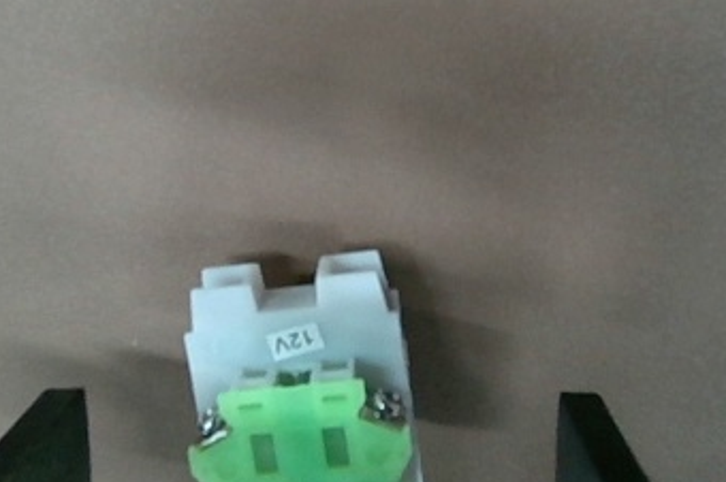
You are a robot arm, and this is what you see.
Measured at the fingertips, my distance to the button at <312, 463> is 1.1in.
